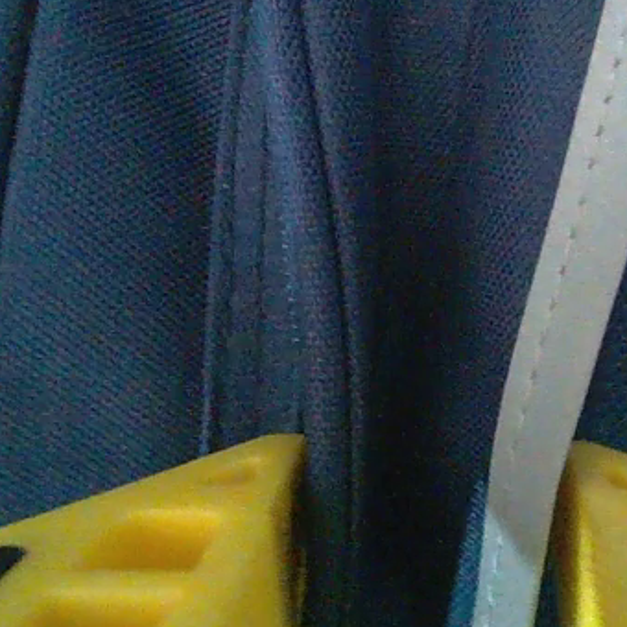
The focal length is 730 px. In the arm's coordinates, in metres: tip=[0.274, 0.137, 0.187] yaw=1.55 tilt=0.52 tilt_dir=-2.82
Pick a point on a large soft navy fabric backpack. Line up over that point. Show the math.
Large soft navy fabric backpack: at (80, 142)
Going straight down, the gripper lands at: (451, 448)
Error right in the picture ≈ -0.052 m
Error up in the picture ≈ 0.044 m
Picture right, in the arm's axes = (cos(yaw), sin(yaw)) = (cos(1.55), sin(1.55)) = (0.021, 1.000)
Picture up, in the arm's axes = (-sin(yaw), cos(yaw)) = (-1.000, 0.021)
Move = error right * picture right + error up * picture up = -0.052 * (0.021, 1.000) + 0.044 * (-1.000, 0.021) = (-0.045, -0.051) m
Target = tip + move = (0.274, 0.137) + (-0.045, -0.051) = (0.229, 0.086) m
Distance to move = sqrt((-0.045)^2 + (-0.051)^2) = 0.068 m
Lined up before the move (within 0.02 m)? 0.068 >= 0.02, so no
